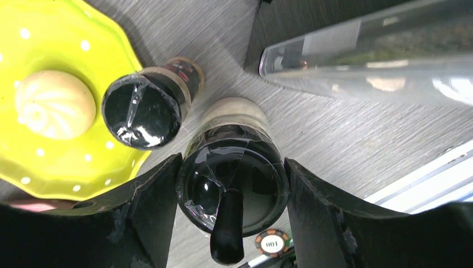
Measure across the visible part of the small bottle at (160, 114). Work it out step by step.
Real span ≈ 3.8 cm
Opposite edges: (143, 69), (170, 140)
Span in pixels = √((170 − 143)² + (140 − 69)²) = 76 px
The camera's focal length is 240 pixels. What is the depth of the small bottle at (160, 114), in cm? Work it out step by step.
Depth = focal length × real span / span in pixels = 240 × 3.8 / 76 = 12.0 cm
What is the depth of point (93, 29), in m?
0.198
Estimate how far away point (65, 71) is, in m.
0.211
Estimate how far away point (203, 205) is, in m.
0.120
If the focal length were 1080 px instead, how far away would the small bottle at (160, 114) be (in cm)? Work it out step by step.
Depth = focal length × real span / span in pixels = 1080 × 3.8 / 76 = 54.0 cm
